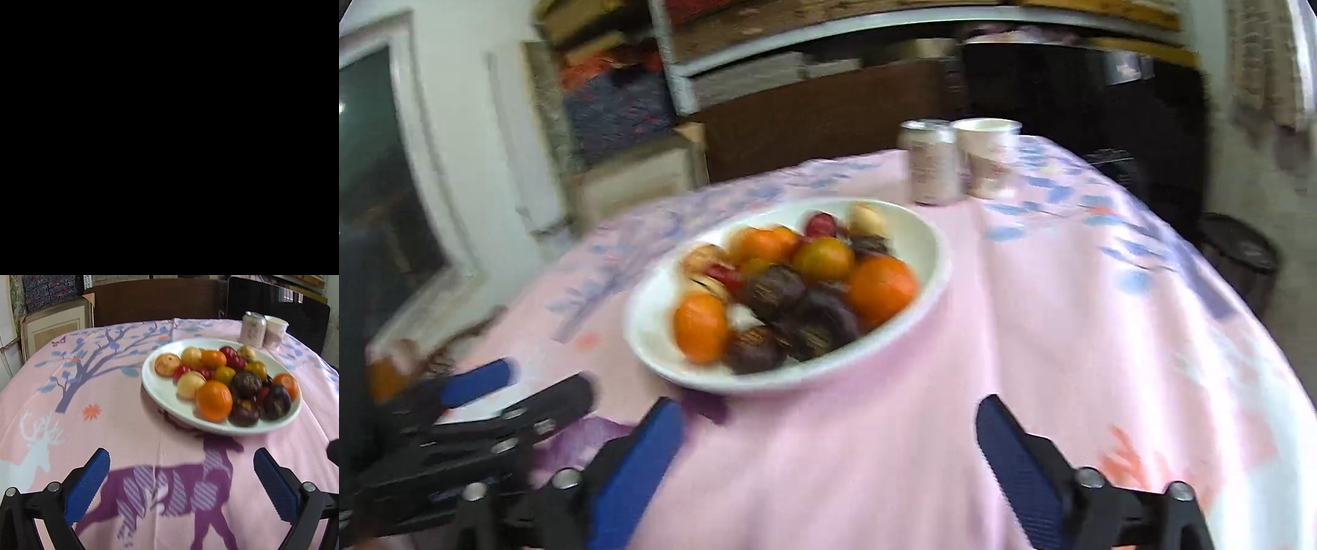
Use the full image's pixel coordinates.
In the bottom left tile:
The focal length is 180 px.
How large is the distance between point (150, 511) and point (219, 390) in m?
0.148

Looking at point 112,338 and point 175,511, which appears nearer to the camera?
point 175,511

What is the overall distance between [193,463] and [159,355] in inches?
7.17

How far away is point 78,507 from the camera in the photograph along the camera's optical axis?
0.070m

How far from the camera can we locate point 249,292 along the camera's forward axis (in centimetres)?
83.1

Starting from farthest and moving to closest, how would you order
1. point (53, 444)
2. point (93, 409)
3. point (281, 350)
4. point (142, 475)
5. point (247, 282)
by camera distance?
point (247, 282), point (281, 350), point (93, 409), point (53, 444), point (142, 475)

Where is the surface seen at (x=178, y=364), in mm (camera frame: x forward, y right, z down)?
(275, 13, -77)

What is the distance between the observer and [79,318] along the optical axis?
0.919 metres

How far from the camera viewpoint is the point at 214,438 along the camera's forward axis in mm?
207

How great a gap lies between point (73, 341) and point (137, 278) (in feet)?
2.590

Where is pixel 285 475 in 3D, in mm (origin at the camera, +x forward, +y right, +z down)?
(73, 59, 34)

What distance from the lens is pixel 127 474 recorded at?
17.7cm

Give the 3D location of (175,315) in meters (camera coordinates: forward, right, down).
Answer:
(1.020, 0.035, -0.626)

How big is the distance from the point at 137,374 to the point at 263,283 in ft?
3.592

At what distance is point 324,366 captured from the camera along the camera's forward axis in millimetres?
323

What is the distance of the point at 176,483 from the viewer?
0.170 m

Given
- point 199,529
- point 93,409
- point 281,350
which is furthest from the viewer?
point 281,350

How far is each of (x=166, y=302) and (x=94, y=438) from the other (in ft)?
3.444

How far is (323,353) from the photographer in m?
1.079

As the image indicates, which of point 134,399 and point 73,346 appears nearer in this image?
point 134,399

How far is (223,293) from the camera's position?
0.928 meters

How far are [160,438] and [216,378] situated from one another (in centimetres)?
11.6

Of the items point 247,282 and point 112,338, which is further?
point 247,282
